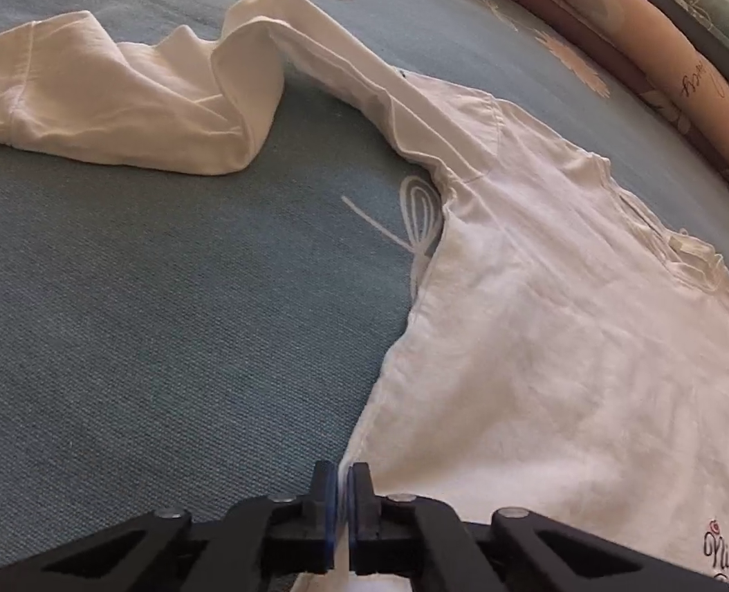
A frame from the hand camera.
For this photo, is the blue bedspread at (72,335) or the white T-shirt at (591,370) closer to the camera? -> the blue bedspread
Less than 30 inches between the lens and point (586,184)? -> yes
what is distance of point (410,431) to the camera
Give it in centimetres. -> 18.7 centimetres
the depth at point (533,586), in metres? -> 0.071 metres
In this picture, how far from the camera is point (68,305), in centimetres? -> 16.3 centimetres
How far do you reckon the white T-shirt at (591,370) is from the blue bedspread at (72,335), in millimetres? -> 252 millimetres
